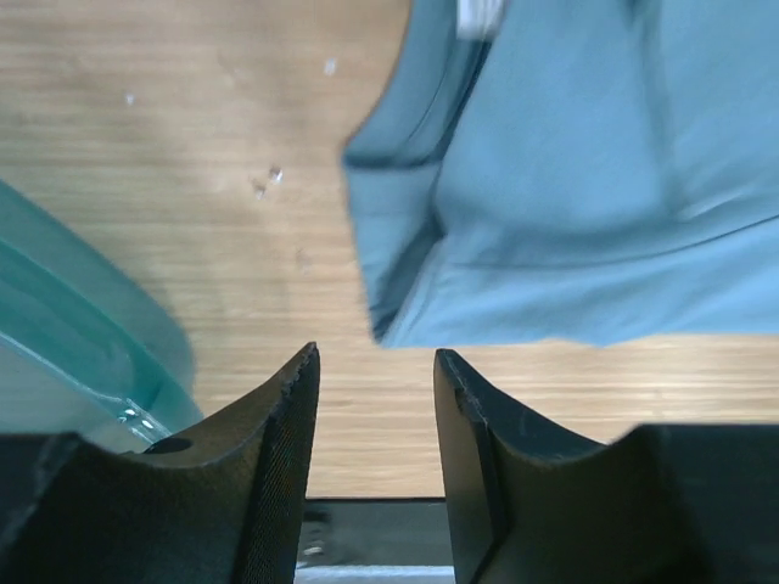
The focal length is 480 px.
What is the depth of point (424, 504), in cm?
37.8
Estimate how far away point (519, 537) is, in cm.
6.3
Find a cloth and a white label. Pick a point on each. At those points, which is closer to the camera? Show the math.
Cloth: at (566, 177), depth ≈ 19.8 cm
White label: at (480, 17), depth ≈ 15.3 cm
Depths: 15.3 < 19.8
Closer to the camera: white label
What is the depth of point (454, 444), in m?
0.102
